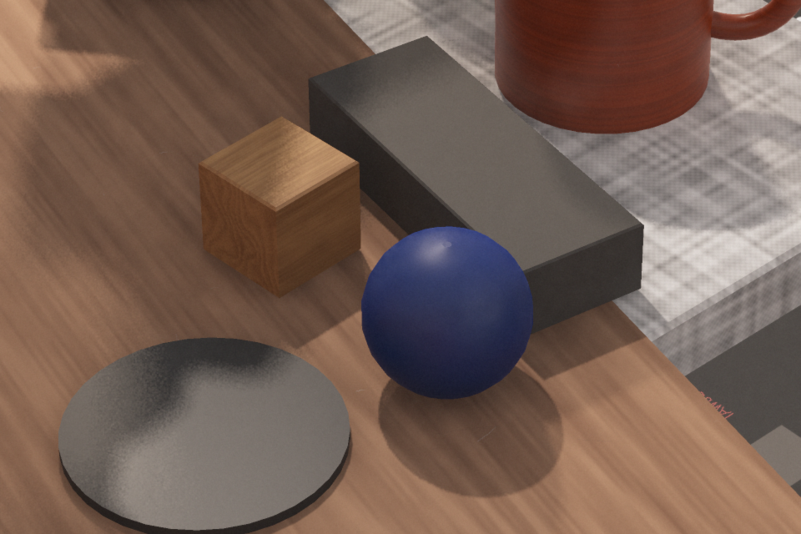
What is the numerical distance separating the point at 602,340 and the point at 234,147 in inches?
5.68

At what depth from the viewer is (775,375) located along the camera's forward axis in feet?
7.60

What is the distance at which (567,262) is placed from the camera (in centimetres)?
105.8

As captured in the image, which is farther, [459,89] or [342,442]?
[459,89]

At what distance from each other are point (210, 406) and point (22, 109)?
0.19 metres

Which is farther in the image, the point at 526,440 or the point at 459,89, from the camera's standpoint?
the point at 459,89

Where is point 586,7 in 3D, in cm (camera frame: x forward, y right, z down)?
(112.7, 6.7, -9.3)

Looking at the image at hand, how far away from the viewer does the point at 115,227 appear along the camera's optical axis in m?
1.12

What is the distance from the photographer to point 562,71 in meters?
1.15

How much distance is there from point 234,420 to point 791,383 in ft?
4.35

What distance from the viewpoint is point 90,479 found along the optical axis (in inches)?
39.63

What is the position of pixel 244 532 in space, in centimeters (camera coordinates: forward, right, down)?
(99.1, -4.9, 8.4)

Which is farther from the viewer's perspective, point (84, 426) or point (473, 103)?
point (473, 103)

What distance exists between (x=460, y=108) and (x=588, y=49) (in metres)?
0.05

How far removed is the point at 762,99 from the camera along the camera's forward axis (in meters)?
1.18

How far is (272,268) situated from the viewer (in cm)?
107.8

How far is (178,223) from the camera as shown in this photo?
1.12m
